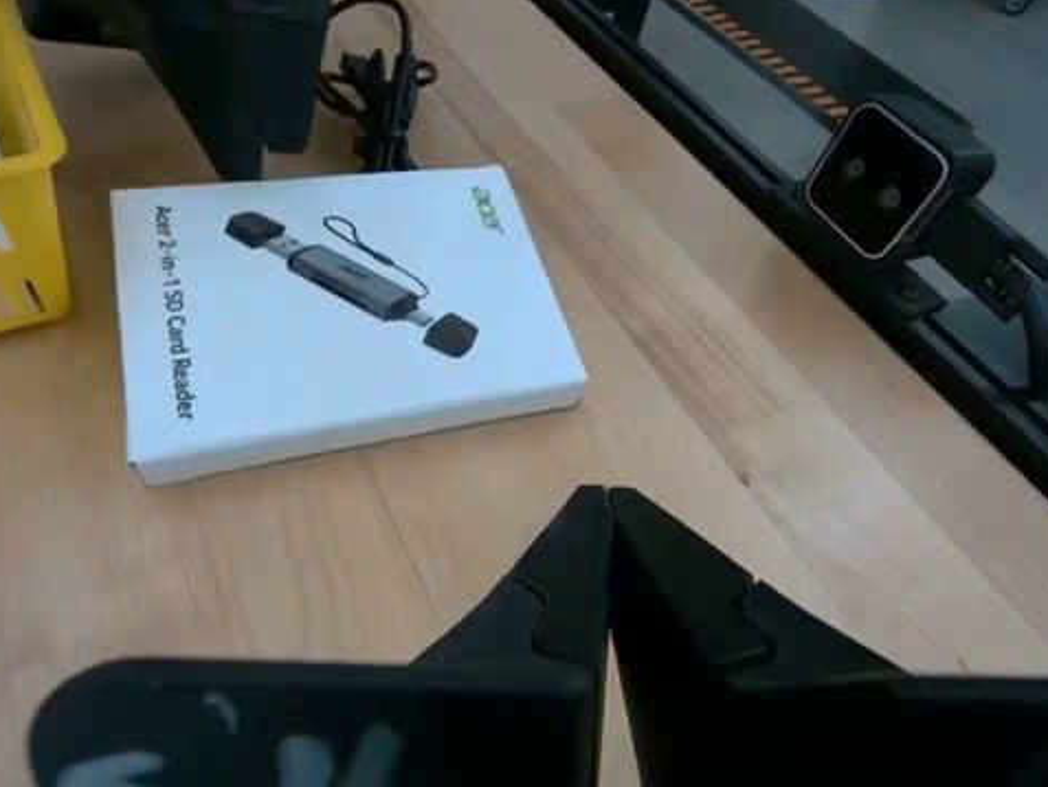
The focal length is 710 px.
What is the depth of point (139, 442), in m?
0.17
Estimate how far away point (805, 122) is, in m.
1.79
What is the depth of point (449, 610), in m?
0.17
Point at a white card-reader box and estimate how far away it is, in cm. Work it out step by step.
Pixel: (339, 315)
Edges: (122, 338), (558, 309)
Size in the image = √((558 - 122)² + (338 - 309)²) = 437 px
Actual size ≈ 11.5 cm
Depth = focal length · actual size / size in the image = 710 · 11.5 / 437 = 18.7 cm
